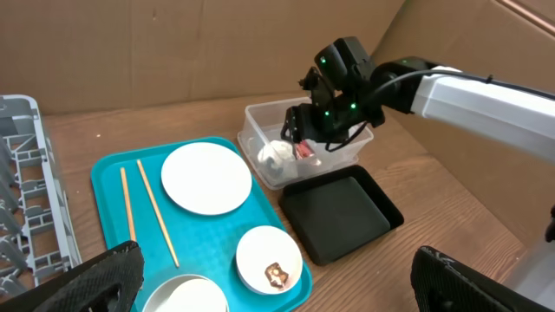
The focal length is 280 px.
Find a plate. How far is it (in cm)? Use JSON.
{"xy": [206, 178], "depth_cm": 60.7}
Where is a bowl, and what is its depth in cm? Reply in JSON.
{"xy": [266, 247], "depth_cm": 52.7}
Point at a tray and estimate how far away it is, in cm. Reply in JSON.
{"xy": [205, 235], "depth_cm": 52.8}
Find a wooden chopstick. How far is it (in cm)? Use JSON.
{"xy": [140, 164], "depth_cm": 58.0}
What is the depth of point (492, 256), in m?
0.742
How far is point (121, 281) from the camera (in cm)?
8.3
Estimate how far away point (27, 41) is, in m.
0.479
